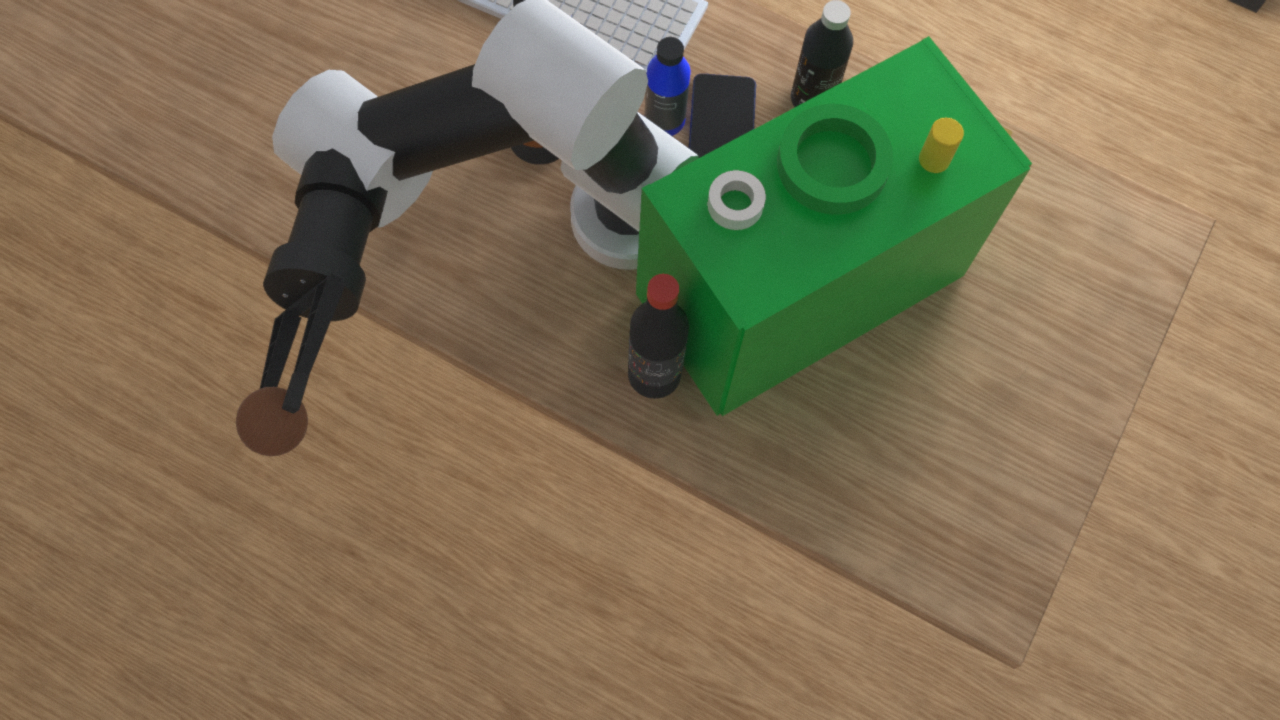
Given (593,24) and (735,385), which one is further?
(593,24)

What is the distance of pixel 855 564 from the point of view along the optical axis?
1356 mm

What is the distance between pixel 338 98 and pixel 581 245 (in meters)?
0.40

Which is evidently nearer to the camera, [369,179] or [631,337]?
[369,179]

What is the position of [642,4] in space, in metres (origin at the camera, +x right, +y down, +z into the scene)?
(0.003, -0.441, 1.586)

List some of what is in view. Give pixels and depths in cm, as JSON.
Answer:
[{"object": "bottle", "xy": [667, 86], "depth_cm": 144.0}]

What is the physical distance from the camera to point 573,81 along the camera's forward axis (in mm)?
1038

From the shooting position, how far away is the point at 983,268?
148.6 centimetres

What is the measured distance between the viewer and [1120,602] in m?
2.08

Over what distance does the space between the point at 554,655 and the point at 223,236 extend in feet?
2.90

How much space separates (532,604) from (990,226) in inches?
40.59

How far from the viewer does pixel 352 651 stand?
2.02 meters

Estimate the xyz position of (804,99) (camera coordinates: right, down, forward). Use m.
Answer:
(0.196, -0.311, 1.527)

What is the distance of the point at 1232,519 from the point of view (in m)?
2.13

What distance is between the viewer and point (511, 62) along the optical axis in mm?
1051

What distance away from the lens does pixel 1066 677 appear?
2030 millimetres

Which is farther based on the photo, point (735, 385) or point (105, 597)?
point (105, 597)

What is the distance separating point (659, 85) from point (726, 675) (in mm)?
998
